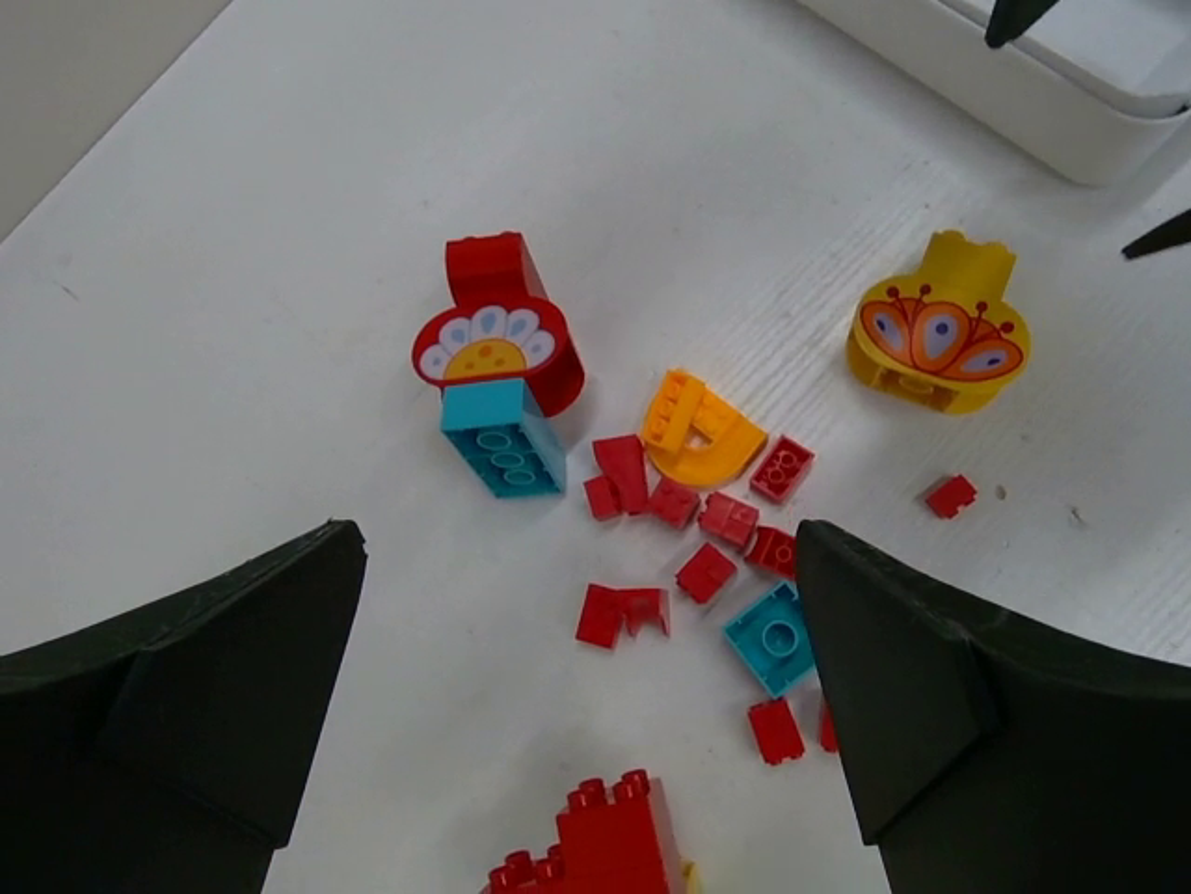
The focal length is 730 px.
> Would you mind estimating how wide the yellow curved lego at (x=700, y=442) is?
around 4.6 cm
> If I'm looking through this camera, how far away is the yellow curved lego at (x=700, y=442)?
around 30.6 cm
